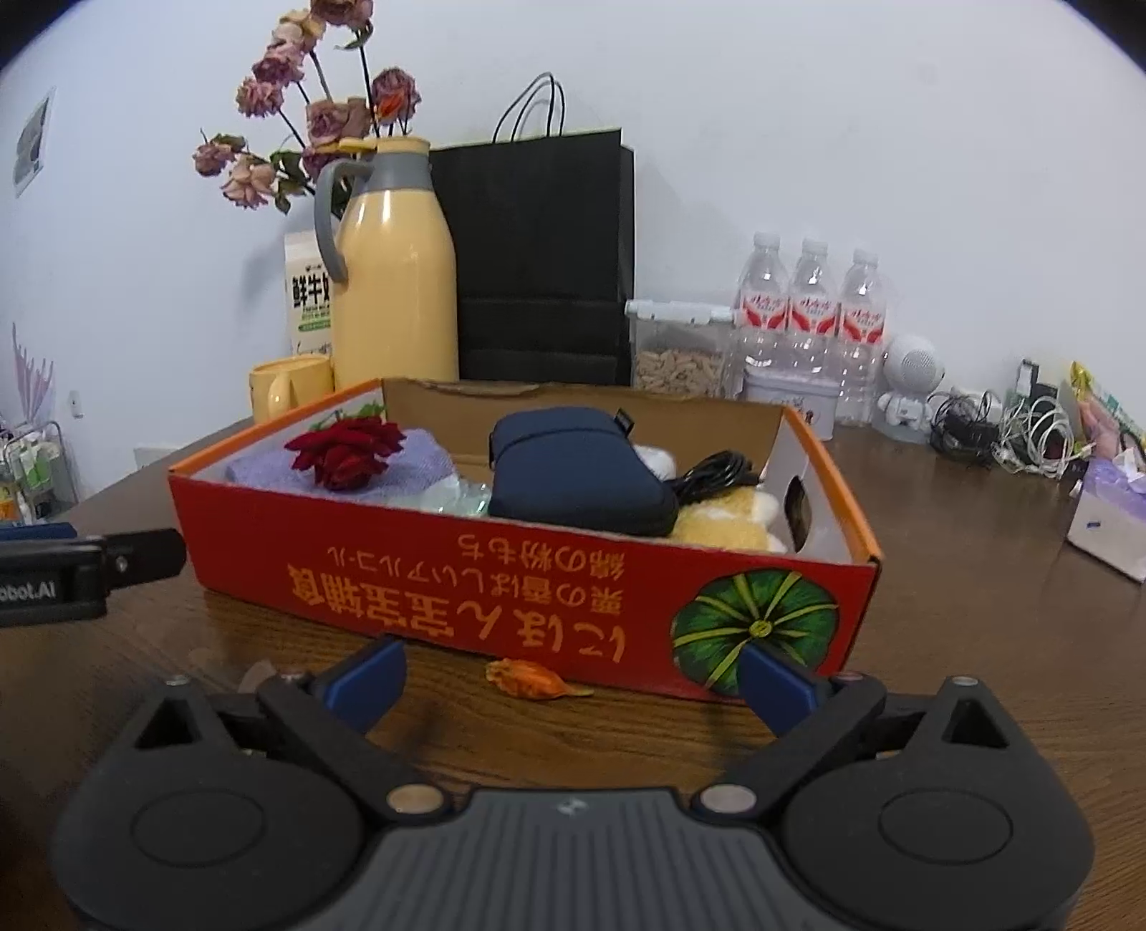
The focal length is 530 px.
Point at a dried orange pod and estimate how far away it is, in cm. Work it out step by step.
Pixel: (519, 677)
Endpoints: (485, 673), (591, 690)
Span in pixels = √((591 − 485)² + (690 − 673)²) = 107 px
Real span ≈ 4.2 cm
Depth = focal length × real span ÷ span in pixels = 530 × 4.2 ÷ 107 = 20.8 cm
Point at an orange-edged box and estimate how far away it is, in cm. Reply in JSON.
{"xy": [607, 609], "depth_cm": 18.4}
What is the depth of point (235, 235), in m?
0.73
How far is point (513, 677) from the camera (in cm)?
19.6
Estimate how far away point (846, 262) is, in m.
0.55
